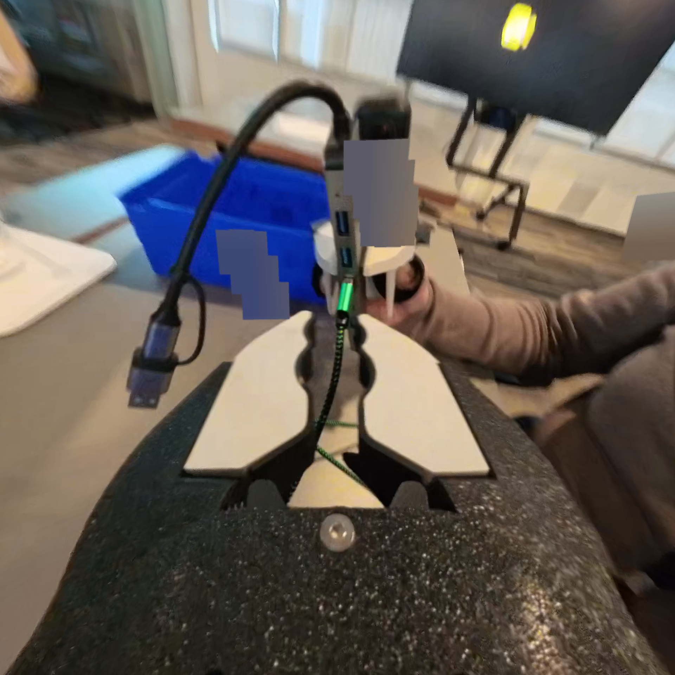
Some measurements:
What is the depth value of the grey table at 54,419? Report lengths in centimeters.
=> About 22.9 centimeters from the camera.
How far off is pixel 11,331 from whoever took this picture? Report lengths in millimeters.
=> Maybe 274 millimeters.
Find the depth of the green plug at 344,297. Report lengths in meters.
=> I'd estimate 0.140 meters.
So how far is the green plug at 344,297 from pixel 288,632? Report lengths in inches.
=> Best guess: 4.7 inches.
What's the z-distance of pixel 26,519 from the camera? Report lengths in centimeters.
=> I'd say 18.4 centimeters.
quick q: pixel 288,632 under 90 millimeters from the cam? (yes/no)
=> yes
